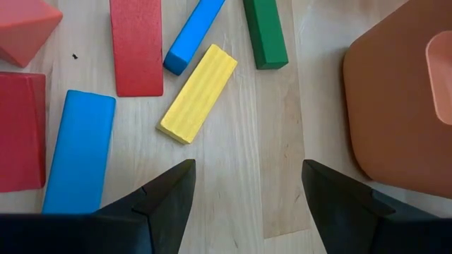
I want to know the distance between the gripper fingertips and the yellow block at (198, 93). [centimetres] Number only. 6.8
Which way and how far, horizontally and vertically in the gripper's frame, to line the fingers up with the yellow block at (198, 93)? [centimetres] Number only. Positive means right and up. -3.0, 2.3
